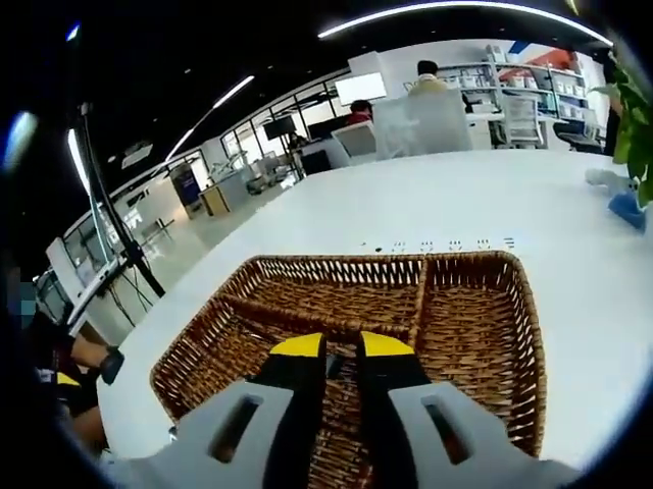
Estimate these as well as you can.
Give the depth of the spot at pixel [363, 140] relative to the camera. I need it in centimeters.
It's 167.6 centimeters away.
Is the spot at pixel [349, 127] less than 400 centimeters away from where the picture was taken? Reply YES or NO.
YES
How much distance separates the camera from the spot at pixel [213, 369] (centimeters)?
Maybe 19.7 centimeters.
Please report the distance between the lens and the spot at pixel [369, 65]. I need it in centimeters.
The camera is 351.9 centimeters from the spot at pixel [369, 65].
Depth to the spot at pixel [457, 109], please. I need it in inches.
Somewhere near 27.2 inches.
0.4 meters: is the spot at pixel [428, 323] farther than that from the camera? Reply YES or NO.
NO
